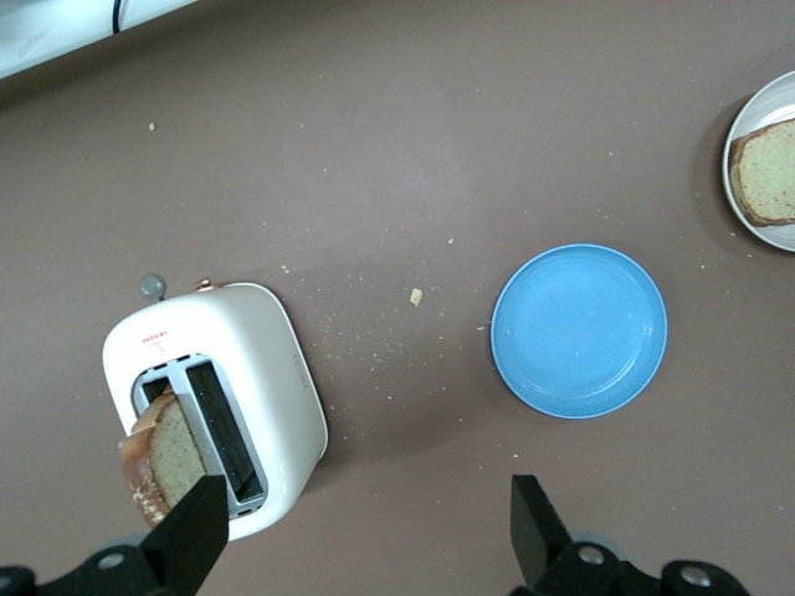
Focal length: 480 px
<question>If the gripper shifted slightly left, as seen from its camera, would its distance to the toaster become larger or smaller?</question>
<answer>smaller</answer>
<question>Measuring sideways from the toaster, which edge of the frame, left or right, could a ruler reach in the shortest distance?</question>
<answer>left</answer>
